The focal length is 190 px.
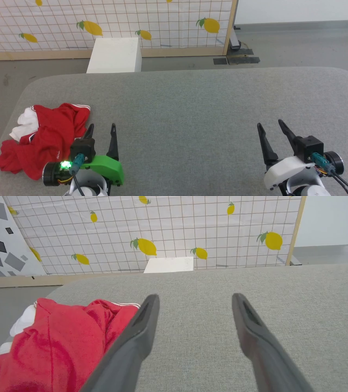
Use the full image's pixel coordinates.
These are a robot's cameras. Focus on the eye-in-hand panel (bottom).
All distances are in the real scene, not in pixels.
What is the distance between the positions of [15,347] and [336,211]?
4.297 feet

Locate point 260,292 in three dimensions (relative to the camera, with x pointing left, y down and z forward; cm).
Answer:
(-15.4, -0.2, 33.5)

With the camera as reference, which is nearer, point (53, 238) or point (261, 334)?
point (261, 334)

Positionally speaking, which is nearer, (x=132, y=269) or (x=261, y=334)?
(x=261, y=334)

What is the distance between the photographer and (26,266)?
3.517ft

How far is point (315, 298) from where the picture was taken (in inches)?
11.96

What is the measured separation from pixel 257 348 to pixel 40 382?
0.633 feet

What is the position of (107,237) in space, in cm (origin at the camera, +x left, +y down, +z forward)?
(31.3, -26.8, 91.7)

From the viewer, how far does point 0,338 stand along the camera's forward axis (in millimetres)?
893

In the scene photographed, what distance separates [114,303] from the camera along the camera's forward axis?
341 millimetres

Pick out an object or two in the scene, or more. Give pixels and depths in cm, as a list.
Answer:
- garment [35, 364]: 18.7 cm

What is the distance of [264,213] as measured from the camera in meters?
0.778

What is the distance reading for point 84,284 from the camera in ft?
1.519

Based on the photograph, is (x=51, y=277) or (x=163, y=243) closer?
(x=163, y=243)

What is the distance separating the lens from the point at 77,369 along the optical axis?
20.1 cm

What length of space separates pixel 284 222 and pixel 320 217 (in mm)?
332

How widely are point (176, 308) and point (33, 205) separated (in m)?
0.908

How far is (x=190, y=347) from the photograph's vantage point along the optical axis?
26.1 cm
